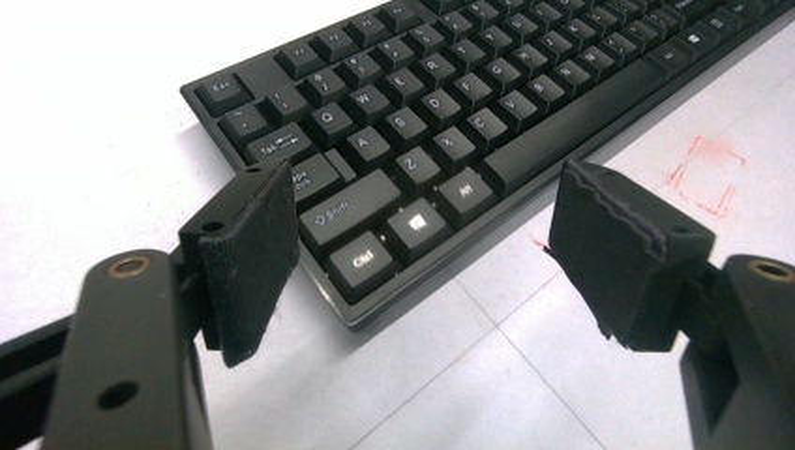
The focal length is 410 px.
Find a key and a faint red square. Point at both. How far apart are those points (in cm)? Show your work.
Key: pixel (345, 212), depth: about 14.4 cm
Faint red square: pixel (705, 177), depth: about 18.9 cm
Difference in the image plane: about 16.3 cm
Depth difference = 18.9 - 14.4 = 4.5 cm
Distance = sqrt(difference in the image plane^2 + depth difference^2) = sqrt(16.3^2 + 4.5^2) = 16.9 cm
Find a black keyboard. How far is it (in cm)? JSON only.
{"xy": [428, 105], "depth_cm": 17.1}
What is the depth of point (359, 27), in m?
0.193
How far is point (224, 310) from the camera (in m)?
0.077
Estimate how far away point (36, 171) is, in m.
0.166
